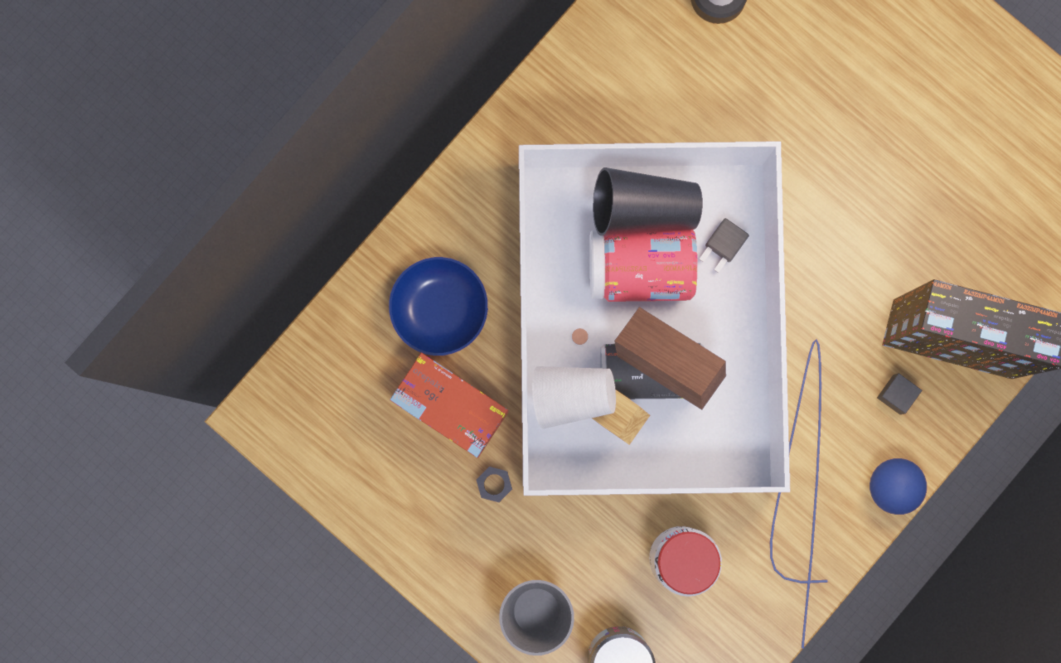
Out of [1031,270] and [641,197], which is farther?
[1031,270]

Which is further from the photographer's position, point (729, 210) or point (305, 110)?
point (729, 210)

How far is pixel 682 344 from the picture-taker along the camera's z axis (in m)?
1.957

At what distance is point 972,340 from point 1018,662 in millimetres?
536

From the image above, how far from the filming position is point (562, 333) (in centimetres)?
208.3

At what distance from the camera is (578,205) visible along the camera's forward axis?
2.096 metres

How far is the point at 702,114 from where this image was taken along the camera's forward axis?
2108 millimetres

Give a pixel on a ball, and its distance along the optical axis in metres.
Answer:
[898, 486], 2.003 metres

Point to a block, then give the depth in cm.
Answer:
[670,358], 195.2 cm

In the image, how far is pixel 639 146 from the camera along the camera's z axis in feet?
6.508

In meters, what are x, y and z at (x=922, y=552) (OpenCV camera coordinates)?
(0.664, 0.374, 2.925)

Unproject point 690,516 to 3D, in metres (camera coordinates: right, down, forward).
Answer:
(0.191, 0.221, 2.066)

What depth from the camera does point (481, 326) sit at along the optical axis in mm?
2057

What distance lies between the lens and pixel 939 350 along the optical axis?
1998mm

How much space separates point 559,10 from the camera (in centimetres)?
244.4

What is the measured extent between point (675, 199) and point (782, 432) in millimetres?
292

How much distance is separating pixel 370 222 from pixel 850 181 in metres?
0.684

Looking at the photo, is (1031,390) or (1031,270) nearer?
(1031,270)

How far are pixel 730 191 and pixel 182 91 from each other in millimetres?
1257
